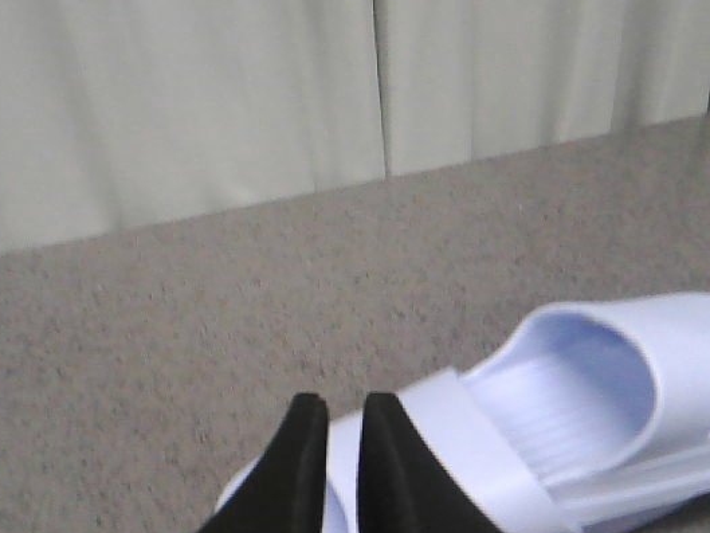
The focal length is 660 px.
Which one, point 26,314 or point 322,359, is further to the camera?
point 26,314

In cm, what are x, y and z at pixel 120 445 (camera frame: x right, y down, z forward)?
(-12.8, 9.7, 36.3)

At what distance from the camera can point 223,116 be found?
0.546 metres

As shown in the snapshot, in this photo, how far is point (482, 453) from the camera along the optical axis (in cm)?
27.3

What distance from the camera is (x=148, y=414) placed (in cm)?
38.1

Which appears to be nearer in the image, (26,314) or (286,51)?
(26,314)

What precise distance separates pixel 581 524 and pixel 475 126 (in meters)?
0.441

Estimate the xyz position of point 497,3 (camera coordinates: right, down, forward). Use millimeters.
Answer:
(126, -234, 588)

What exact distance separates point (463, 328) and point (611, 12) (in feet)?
1.261

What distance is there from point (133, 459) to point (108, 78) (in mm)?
296

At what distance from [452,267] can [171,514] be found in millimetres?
265

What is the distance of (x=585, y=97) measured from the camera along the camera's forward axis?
671 millimetres

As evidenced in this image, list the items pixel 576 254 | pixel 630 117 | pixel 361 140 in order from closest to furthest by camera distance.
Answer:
pixel 576 254, pixel 361 140, pixel 630 117

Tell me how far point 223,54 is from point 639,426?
1.311 feet

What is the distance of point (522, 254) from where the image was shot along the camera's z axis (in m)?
0.507

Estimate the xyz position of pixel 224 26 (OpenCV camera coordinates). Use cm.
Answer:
(-10.1, -18.6, 51.1)

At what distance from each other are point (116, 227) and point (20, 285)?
0.308ft

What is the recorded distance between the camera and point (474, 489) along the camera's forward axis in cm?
26.2

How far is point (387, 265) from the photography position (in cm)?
50.1

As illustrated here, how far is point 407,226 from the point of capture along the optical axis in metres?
0.550

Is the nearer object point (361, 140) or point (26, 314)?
point (26, 314)

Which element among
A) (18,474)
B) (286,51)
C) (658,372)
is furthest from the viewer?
(286,51)

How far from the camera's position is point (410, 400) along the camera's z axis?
31.1 cm
